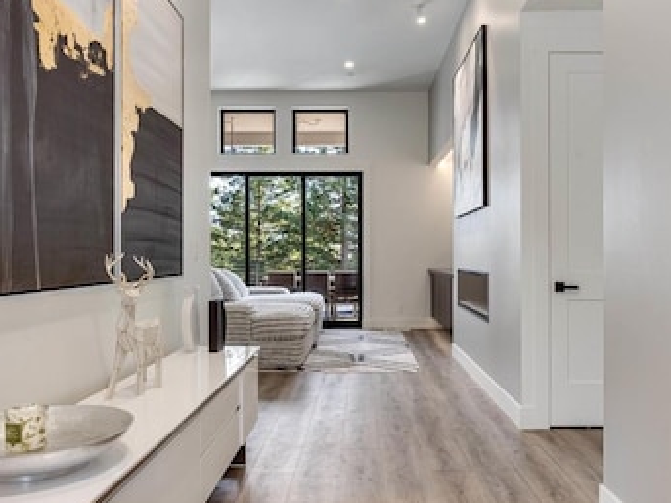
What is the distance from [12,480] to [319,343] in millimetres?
5820

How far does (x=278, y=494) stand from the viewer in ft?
8.35

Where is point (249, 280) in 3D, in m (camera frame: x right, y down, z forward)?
(-1.21, 0.42, 8.66)

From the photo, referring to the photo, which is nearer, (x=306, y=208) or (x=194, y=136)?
(x=194, y=136)

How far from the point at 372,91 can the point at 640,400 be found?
23.5 ft

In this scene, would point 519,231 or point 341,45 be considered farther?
point 341,45

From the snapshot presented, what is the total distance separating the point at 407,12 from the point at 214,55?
239cm

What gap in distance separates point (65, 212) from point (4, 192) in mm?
319

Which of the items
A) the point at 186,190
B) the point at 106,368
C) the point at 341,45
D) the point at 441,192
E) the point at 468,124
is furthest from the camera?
the point at 441,192

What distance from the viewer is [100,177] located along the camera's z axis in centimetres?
207

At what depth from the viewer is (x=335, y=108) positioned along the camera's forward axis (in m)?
8.77

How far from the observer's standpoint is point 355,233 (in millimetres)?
8700

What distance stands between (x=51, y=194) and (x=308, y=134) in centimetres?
716

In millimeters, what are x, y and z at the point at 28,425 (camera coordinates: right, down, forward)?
(-642, 365, 1282)

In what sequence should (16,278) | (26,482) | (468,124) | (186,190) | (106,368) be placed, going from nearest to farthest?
(26,482) → (16,278) → (106,368) → (186,190) → (468,124)

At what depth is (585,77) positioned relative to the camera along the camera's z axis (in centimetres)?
358

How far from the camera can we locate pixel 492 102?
4.41 metres

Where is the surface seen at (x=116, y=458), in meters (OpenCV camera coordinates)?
(-0.49, 0.47, 1.38)

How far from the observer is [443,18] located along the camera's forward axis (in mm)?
5993

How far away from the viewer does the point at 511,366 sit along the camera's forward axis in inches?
150

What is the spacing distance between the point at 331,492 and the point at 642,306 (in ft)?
4.71

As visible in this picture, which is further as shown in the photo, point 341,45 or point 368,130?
point 368,130

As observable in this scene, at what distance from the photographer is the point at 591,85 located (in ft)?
11.8
